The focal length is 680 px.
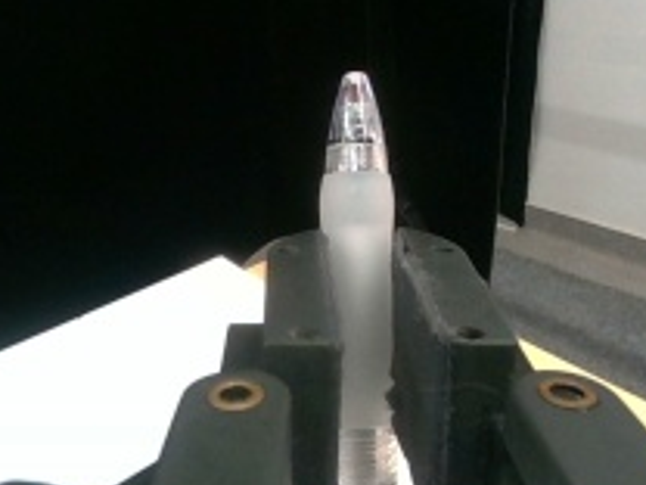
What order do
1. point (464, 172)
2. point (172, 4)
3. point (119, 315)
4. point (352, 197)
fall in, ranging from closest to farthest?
point (352, 197) < point (119, 315) < point (172, 4) < point (464, 172)

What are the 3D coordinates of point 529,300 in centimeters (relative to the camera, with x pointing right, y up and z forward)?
(49.6, -13.9, 164.3)

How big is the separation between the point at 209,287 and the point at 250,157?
2.405ft

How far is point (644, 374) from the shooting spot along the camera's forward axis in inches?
54.26

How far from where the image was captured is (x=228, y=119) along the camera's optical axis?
1.158 meters

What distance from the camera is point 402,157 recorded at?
1.436m

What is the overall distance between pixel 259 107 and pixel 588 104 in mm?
888

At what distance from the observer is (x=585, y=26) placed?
159.3cm

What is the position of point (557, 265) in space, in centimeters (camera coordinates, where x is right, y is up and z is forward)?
(60.2, -6.0, 175.6)

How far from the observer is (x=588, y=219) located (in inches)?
69.52

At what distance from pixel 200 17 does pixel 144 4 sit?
0.099 metres

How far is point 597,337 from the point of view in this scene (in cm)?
149.6

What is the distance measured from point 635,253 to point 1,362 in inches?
62.47

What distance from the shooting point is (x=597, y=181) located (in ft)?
5.601

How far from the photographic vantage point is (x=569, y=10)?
161.2cm

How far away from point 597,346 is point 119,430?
1.304 m

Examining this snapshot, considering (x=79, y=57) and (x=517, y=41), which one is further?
(x=517, y=41)

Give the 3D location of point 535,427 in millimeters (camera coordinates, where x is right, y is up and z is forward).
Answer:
(20, -17, 64)

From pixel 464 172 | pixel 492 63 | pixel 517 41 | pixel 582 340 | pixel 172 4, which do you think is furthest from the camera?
pixel 517 41

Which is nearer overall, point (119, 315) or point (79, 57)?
point (119, 315)

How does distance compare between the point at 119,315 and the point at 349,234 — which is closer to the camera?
the point at 349,234

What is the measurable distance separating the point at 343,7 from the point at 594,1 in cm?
66.4

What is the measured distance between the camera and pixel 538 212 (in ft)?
6.143
